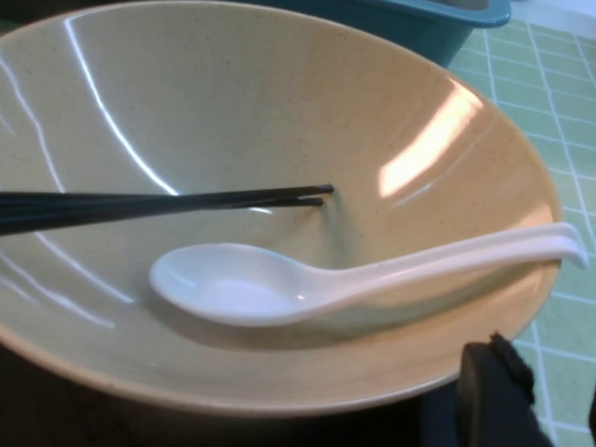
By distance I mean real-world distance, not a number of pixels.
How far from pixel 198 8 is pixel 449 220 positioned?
155 mm

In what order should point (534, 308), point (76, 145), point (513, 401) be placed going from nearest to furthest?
point (513, 401) → point (534, 308) → point (76, 145)

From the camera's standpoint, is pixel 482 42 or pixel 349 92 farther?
pixel 482 42

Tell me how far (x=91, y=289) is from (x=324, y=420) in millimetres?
101

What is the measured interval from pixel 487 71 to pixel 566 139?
9.6cm

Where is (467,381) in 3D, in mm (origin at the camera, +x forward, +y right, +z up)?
(95, 28, -26)

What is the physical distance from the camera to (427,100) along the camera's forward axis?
0.271m

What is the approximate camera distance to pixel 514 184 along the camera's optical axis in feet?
0.763

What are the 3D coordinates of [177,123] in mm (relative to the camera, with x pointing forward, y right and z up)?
(288, -58, 48)

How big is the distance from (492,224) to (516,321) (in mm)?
68

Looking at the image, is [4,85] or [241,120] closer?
[4,85]

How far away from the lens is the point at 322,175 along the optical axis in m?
0.290

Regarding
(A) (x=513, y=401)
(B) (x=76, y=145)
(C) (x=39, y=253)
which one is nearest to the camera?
(A) (x=513, y=401)

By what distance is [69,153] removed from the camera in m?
0.254

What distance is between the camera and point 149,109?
0.927 ft

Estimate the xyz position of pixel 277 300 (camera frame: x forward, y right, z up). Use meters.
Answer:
(0.237, -0.008, -0.031)

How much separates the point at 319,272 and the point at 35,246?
10.6 cm

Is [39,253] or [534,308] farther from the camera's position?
[39,253]

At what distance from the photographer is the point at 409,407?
227 mm

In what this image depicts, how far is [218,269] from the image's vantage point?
0.245m

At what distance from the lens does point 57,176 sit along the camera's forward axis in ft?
0.809

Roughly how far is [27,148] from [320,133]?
0.129m

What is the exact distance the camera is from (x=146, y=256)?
0.822 ft
